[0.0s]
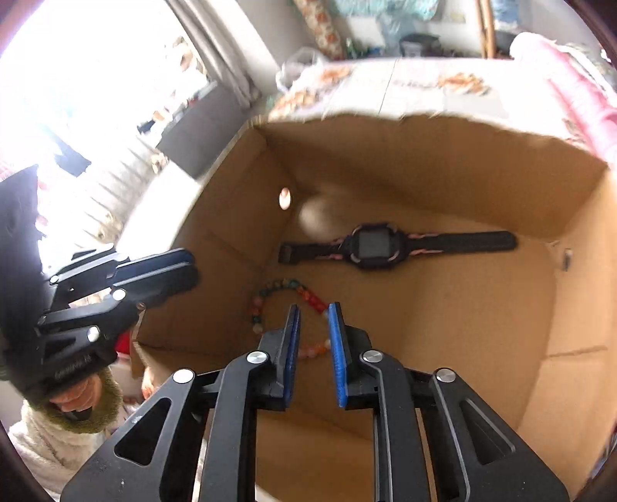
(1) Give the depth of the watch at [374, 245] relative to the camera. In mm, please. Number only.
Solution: 196
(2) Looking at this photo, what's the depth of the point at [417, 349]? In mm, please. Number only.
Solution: 160
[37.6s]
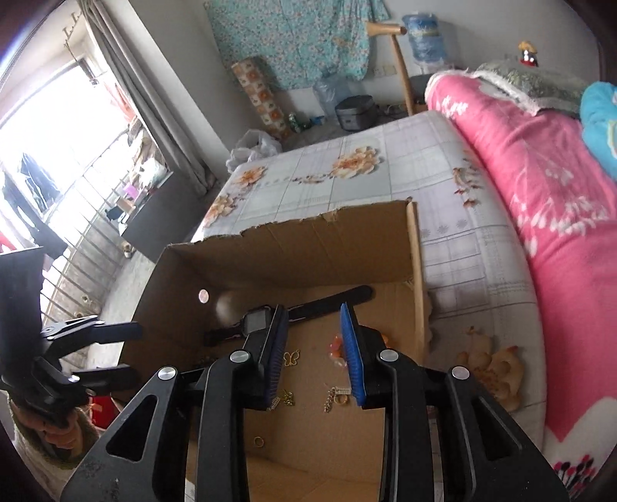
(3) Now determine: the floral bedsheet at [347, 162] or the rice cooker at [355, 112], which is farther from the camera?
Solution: rice cooker
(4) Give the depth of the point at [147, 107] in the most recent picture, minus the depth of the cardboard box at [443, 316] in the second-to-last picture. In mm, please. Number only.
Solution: 961
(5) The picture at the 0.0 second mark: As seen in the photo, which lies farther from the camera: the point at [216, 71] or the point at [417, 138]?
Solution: point at [216, 71]
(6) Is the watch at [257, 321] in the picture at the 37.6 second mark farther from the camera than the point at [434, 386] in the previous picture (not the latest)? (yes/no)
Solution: yes
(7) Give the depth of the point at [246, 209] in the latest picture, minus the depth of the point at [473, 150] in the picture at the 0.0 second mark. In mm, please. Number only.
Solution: 354
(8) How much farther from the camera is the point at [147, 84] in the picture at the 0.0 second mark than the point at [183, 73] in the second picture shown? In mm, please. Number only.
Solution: 319
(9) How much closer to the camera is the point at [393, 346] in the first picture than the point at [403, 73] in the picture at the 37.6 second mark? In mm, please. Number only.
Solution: 448
